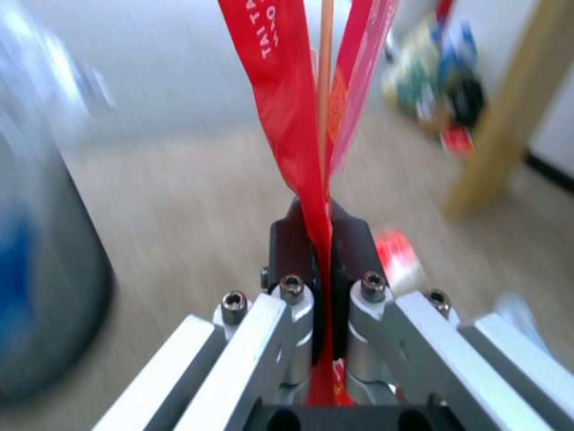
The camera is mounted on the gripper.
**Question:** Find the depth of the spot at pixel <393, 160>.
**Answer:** 99.9 cm

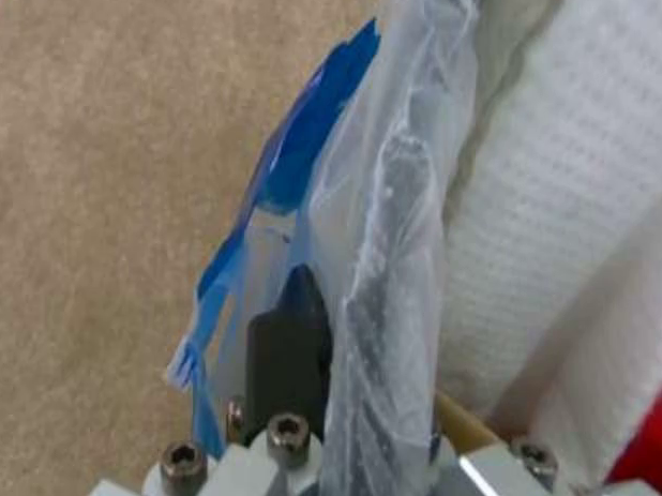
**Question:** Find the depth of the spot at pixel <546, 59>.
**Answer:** 11.9 cm

